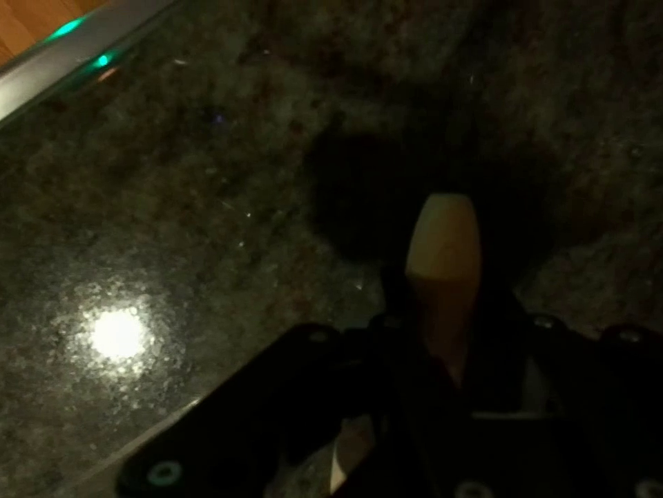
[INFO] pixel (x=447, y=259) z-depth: 15.0 cm
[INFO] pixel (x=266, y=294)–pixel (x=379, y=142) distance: 6.7 cm
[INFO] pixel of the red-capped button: can't see any red-capped button
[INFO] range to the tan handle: 15.1 cm
